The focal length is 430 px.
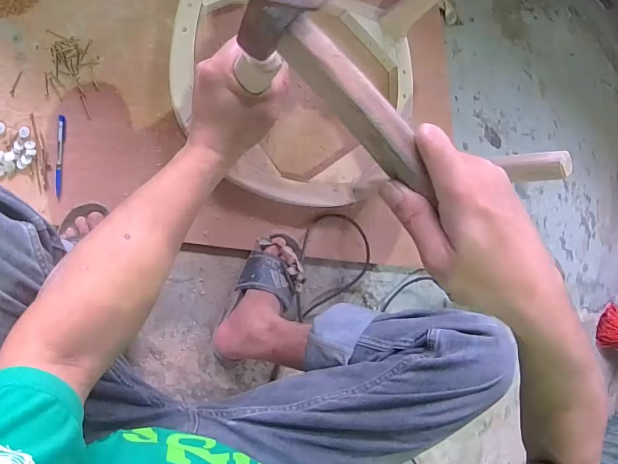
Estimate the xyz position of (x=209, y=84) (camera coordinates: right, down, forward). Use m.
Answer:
(-0.080, -0.124, 0.339)

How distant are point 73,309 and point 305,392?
12.27 inches

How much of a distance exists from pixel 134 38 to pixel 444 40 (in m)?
0.813

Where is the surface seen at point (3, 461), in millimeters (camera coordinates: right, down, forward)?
(-148, 126, 159)

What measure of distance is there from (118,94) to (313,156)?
1.237 ft

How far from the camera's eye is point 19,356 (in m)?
0.233

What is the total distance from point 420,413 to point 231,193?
1.643ft

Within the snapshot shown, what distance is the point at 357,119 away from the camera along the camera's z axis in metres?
0.250

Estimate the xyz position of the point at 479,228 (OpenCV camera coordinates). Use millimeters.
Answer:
(99, -1, 232)

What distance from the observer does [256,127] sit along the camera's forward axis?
0.366 m

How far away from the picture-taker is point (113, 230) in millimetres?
311

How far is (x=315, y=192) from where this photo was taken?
78.7cm

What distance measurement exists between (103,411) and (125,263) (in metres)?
0.195

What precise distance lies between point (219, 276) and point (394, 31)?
0.659 m

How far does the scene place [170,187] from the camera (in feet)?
1.126

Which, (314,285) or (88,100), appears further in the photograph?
(314,285)

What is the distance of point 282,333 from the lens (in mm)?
630

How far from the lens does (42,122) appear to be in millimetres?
617

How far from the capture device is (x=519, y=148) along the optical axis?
46.00 inches
